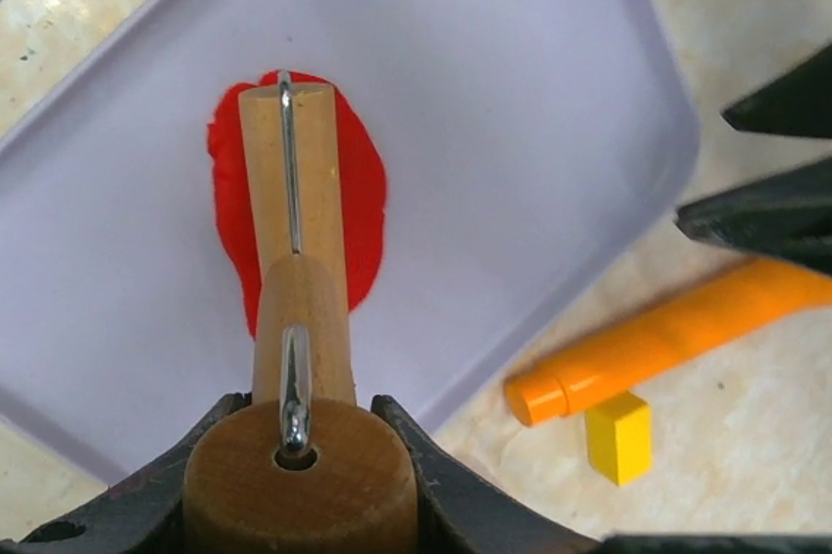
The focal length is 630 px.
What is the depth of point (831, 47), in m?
0.232
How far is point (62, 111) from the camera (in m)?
0.211
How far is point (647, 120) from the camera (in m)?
0.302
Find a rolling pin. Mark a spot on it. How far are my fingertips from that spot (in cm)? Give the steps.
Where the fingertips would meet: at (311, 413), depth: about 14.9 cm
Rolling pin: at (768, 288), depth: about 34.0 cm
Ahead = object depth - fingertip depth = 34.0 - 14.9 = 19.1 cm
Right of the fingertips: about 24.3 cm
Down from the fingertips: about -4.1 cm
Distance = sqrt(ahead^2 + right^2 + down^2) = sqrt(19.1^2 + 24.3^2 + (-4.1)^2) = 31.2 cm
